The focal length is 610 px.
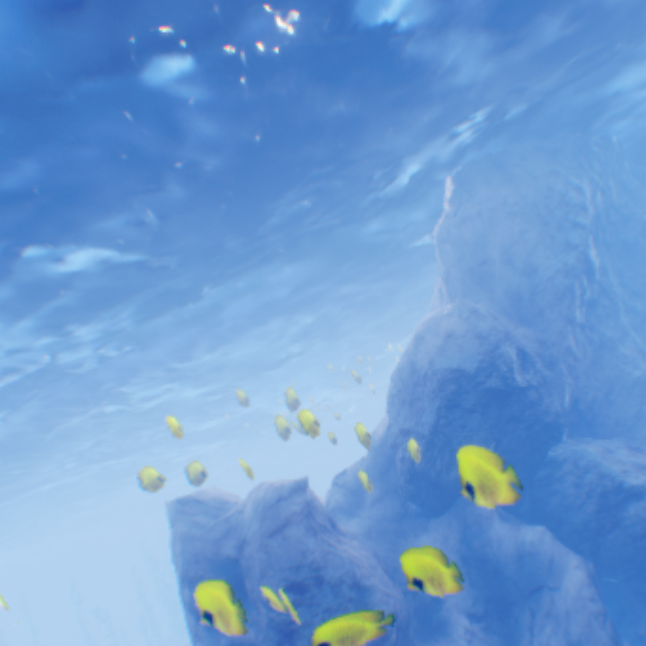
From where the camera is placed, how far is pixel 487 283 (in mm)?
15299

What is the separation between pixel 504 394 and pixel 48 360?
1376 centimetres

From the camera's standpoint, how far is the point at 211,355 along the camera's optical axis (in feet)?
82.2

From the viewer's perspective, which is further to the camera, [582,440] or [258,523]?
[582,440]

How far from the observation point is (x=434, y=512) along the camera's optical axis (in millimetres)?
12126

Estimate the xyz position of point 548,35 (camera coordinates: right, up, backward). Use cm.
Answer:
(480, 596, -1300)

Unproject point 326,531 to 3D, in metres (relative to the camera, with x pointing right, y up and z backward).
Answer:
(0.10, -3.72, -10.43)

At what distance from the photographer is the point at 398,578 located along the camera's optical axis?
11106mm

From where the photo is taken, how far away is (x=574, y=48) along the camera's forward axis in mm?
13860

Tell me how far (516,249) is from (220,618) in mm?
12489

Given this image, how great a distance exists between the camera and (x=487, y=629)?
1057 centimetres

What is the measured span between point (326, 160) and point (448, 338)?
505cm

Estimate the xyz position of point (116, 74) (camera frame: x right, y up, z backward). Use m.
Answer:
(-2.97, 3.58, -9.85)

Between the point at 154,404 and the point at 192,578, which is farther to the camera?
the point at 154,404

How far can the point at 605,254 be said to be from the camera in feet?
59.8

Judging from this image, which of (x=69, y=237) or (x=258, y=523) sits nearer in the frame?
(x=258, y=523)

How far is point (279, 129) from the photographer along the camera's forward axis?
12604 mm

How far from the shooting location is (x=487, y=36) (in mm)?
12289

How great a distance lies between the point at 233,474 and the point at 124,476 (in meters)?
35.3

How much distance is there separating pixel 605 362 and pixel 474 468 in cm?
1227

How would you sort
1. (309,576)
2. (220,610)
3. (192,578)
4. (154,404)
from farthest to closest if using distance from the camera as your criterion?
(154,404)
(192,578)
(309,576)
(220,610)

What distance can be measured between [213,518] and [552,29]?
12059 millimetres

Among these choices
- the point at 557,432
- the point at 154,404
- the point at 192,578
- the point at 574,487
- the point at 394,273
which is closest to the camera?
the point at 192,578
